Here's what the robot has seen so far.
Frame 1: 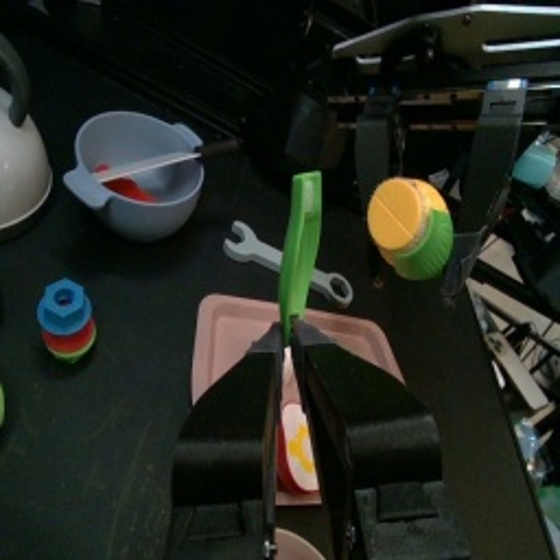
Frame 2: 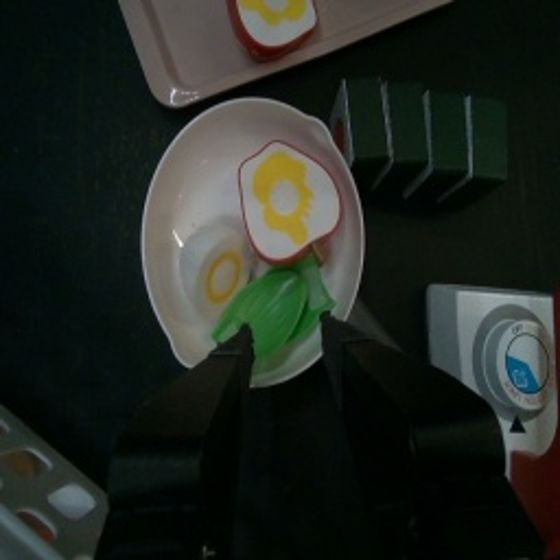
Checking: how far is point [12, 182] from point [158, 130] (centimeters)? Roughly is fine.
The segment joining point [12, 182] and point [158, 130] has a length of 9 centimetres.

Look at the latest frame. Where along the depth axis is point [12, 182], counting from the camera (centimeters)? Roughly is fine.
From where the picture was taken, point [12, 182] is about 20 centimetres away.

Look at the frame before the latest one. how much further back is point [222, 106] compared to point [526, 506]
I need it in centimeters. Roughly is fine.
Point [222, 106] sits deeper in the scene than point [526, 506], by 18 centimetres.

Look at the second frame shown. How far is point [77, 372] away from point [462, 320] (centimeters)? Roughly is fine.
Between point [77, 372] and point [462, 320], the distance is 21 centimetres.

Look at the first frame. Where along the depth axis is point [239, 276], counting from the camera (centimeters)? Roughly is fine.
The distance from the camera to point [239, 276] is 35 centimetres.

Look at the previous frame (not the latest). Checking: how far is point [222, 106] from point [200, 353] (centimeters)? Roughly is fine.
The real-world distance between point [222, 106] and point [200, 353] is approximately 35 centimetres.

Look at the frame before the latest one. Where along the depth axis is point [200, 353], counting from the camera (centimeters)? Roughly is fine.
The distance from the camera to point [200, 353] is 28 centimetres.

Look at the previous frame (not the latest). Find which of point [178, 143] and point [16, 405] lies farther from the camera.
Ranking point [178, 143] and point [16, 405] by depth, the farther comes out as point [178, 143].

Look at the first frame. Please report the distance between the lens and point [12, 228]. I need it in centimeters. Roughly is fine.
Measured from the camera, point [12, 228] is 27 centimetres away.

